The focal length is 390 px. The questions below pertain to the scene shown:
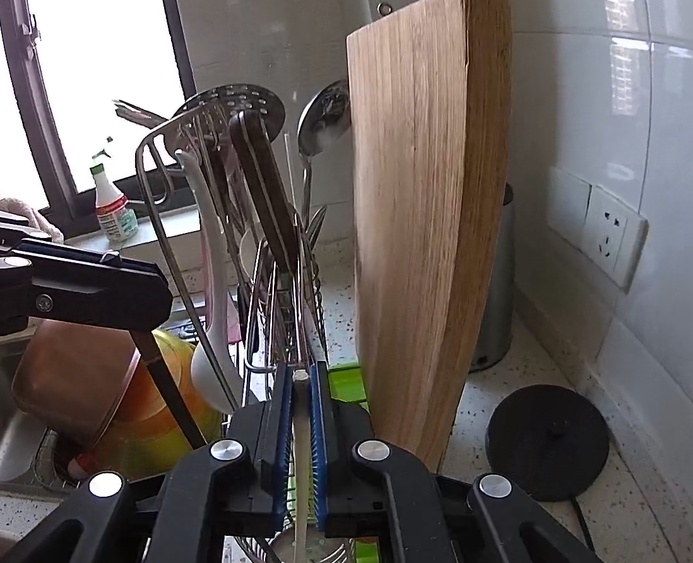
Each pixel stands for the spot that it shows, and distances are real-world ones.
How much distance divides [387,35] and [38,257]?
0.188 metres

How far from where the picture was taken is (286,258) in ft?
0.854

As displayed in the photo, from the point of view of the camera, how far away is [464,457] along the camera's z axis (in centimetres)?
40.0

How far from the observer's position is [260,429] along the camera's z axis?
0.088 metres

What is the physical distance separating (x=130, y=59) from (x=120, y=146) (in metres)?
0.207

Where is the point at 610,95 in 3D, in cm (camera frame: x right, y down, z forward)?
(28.4, -19.2, 30.5)

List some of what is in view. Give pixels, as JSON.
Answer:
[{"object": "thin white stick", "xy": [303, 461]}]

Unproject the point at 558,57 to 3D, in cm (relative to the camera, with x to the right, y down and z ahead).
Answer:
(26.3, -26.4, 35.9)

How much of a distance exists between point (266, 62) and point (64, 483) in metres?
0.742

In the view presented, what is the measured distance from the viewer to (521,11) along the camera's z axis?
0.386 m

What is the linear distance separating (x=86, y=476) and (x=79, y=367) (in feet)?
0.596

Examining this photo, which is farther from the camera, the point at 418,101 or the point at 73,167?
the point at 73,167

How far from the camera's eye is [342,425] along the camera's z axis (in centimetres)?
9.2

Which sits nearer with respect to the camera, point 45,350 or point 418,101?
point 418,101

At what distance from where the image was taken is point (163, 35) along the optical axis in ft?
2.062

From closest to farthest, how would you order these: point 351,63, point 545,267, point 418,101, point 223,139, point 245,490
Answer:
point 245,490
point 418,101
point 223,139
point 351,63
point 545,267

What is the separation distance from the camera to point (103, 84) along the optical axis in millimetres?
653

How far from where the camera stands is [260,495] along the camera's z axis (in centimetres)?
6.9
